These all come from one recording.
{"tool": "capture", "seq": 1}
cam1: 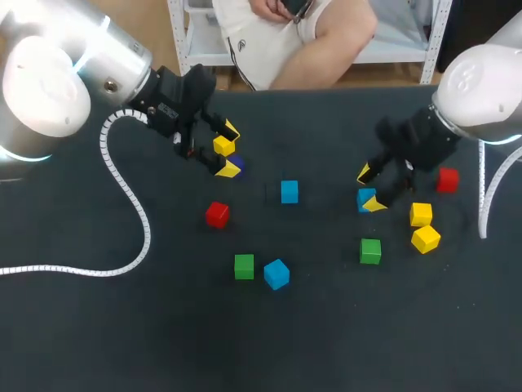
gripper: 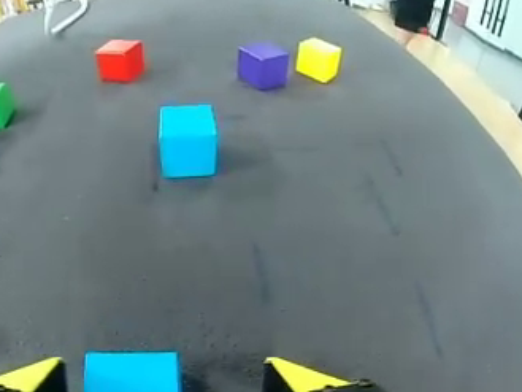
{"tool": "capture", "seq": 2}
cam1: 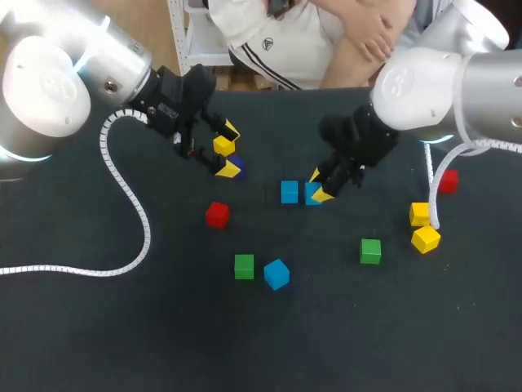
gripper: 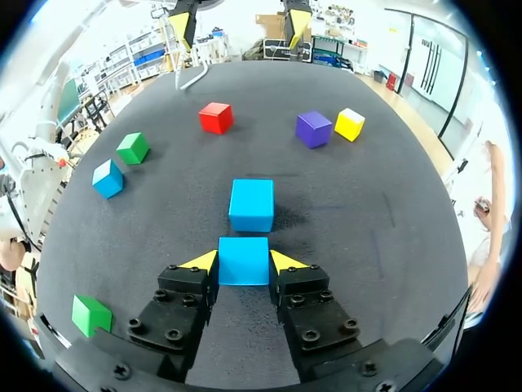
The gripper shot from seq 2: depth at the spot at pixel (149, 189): 16.5cm.
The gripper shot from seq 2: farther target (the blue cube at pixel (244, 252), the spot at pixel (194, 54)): The spot at pixel (194, 54).
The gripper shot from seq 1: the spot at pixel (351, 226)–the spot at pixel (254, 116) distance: 10.8cm.
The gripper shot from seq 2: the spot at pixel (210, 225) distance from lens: 14.0cm.
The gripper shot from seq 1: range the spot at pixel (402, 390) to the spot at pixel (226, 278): 9.8cm.
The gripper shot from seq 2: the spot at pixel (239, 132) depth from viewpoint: 21.0cm.
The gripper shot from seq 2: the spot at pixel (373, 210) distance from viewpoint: 13.8cm.
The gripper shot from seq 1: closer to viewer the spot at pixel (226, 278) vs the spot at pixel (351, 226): The spot at pixel (226, 278).
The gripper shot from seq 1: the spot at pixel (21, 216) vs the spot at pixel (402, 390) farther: The spot at pixel (21, 216).
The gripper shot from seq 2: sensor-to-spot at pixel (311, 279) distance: 6.3cm.
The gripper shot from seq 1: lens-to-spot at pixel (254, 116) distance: 24.1cm.
